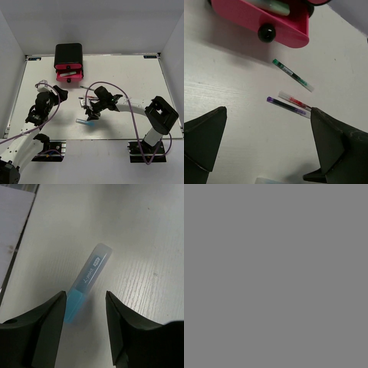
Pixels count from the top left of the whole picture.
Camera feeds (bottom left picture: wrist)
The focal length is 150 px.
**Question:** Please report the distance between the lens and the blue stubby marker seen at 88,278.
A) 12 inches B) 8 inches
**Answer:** B

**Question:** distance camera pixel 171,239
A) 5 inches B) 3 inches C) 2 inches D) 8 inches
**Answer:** D

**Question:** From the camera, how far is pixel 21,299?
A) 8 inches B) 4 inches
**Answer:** A

